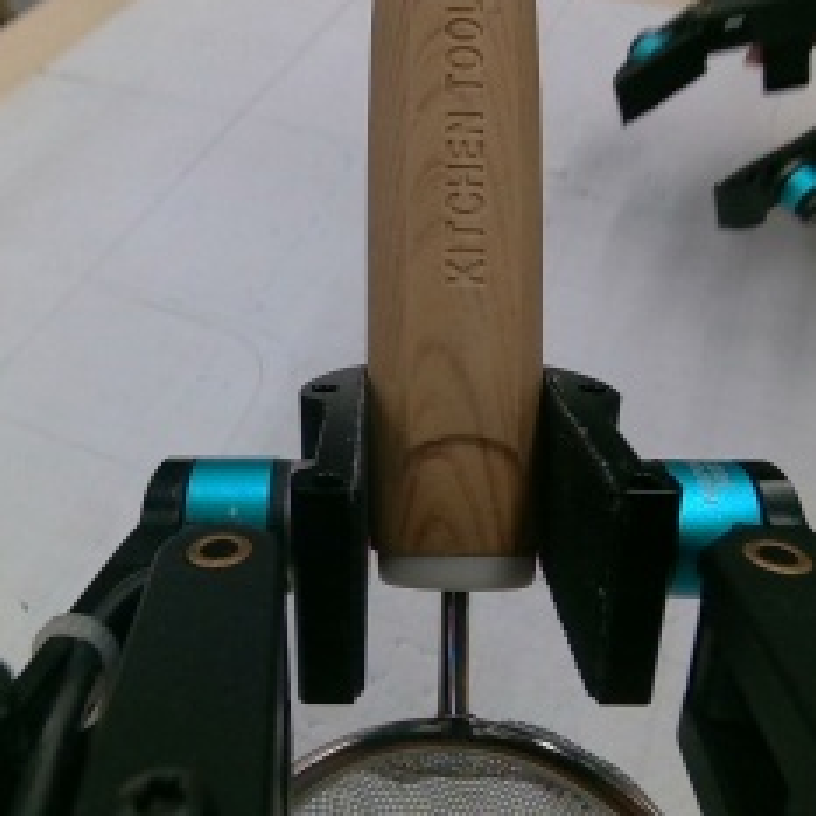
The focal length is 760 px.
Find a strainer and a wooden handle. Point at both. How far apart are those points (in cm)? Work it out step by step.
Strainer: at (453, 765), depth ≈ 9.1 cm
Wooden handle: at (453, 103), depth ≈ 10.4 cm
Difference across the image ≈ 8.5 cm
Depth difference = 10.4 − 9.1 = 1.3 cm
Straight-line distance = √(difference across the image² + depth difference²) = √(8.5² + 1.3²) = 8.6 cm
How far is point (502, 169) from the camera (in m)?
0.10
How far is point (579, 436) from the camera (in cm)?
8.9
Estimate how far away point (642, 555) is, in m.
0.08
